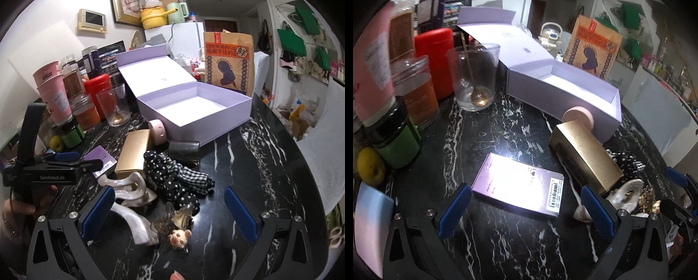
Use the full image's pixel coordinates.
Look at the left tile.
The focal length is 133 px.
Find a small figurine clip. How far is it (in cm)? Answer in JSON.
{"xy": [179, 235], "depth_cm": 10.4}
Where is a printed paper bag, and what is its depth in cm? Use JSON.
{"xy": [229, 62], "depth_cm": 30.6}
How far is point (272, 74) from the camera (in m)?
1.349
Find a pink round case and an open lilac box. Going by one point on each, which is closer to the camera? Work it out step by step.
Pink round case: pixel (157, 131), depth ≈ 23.3 cm
Open lilac box: pixel (194, 108), depth ≈ 37.2 cm
Compare the depths: 23.3 < 37.2
Answer: pink round case
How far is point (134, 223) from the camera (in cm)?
11.8
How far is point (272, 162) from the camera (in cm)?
18.5
